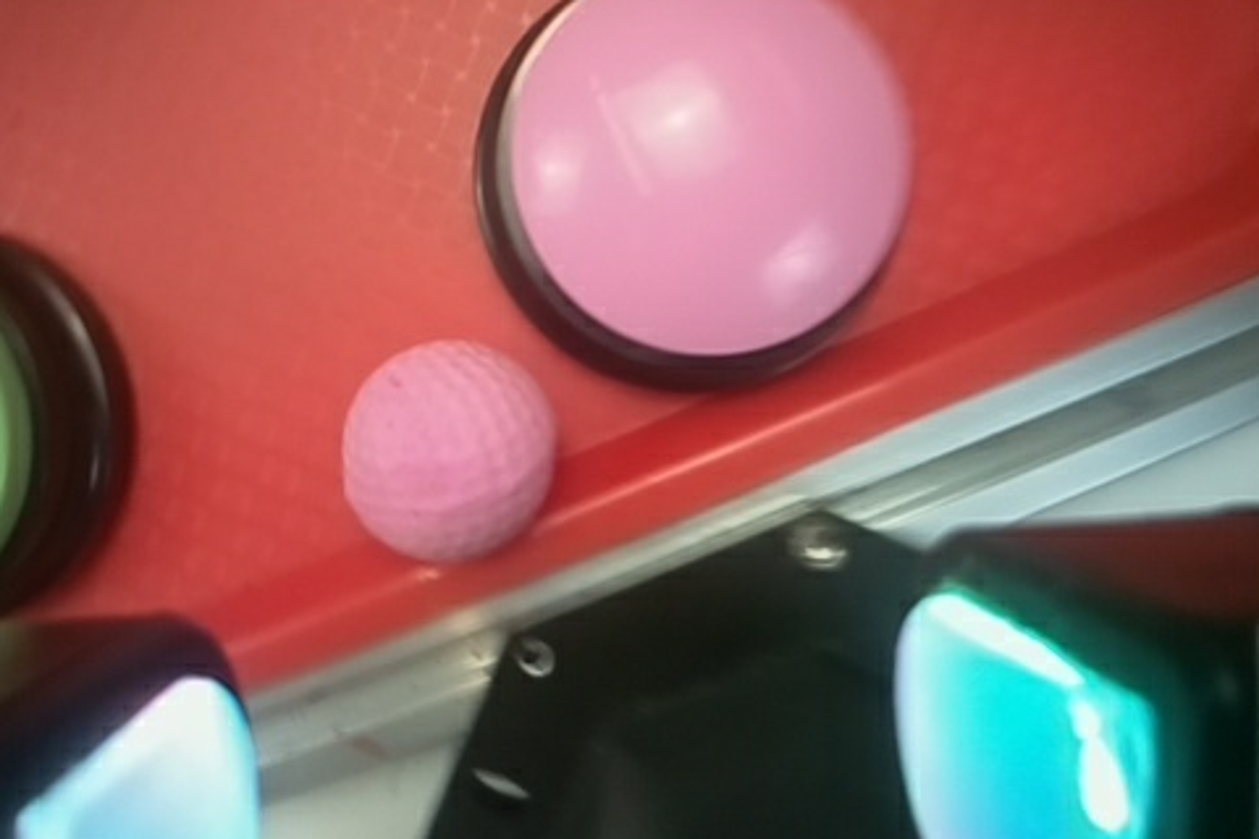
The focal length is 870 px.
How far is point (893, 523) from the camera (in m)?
0.173
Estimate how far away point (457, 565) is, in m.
0.168
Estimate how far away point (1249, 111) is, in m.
0.183
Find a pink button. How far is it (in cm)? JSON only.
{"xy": [693, 150], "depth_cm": 15.0}
